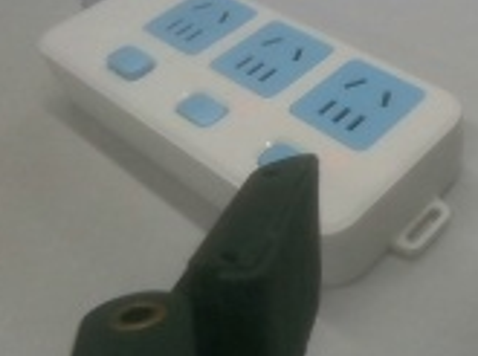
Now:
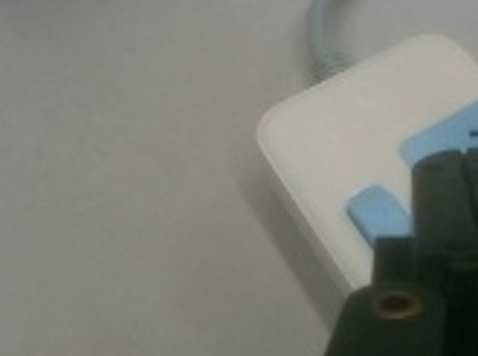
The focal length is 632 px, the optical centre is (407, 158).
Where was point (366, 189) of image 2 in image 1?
[119, 49]
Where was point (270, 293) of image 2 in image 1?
[72, 157]
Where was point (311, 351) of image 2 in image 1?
[107, 181]
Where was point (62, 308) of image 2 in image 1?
out of view
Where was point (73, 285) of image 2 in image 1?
out of view
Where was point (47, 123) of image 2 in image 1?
out of view
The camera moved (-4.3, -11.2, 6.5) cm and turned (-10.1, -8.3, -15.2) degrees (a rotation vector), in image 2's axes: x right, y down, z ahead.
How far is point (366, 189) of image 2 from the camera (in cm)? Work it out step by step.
In image 1: (119, 49)
Lens distortion: small
Corrected for the turn = (119, 49) rotated by (10.1, 8.3, 15.2) degrees = (263, -122)
Disparity in y = -122 - 189 = -311 px
Pixels from centre = -122 - 158 = -280 px
Depth = (focal length * move down - pixels from centre * move ahead) / disparity = (632 * (-11.2) - (-280) * 6.5) / (-311) = (-7078.4 - (-1820)) / (-311) = -5258.4 / (-311) = 16.9 cm
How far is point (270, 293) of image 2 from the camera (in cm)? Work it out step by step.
In image 1: (72, 157)
Lens distortion: small
Corrected for the turn = (72, 157) rotated by (10.1, 8.3, 15.2) degrees = (199, -25)
Disparity in y = -25 - 293 = -318 px
Pixels from centre = -25 - 158 = -183 px
Depth = (focal length * move down - pixels from centre * move ahead) / disparity = (632 * (-11.2) - (-183) * 6.5) / (-318) = (-7078.4 - (-1189.5)) / (-318) = -5888.9 / (-318) = 18.5 cm
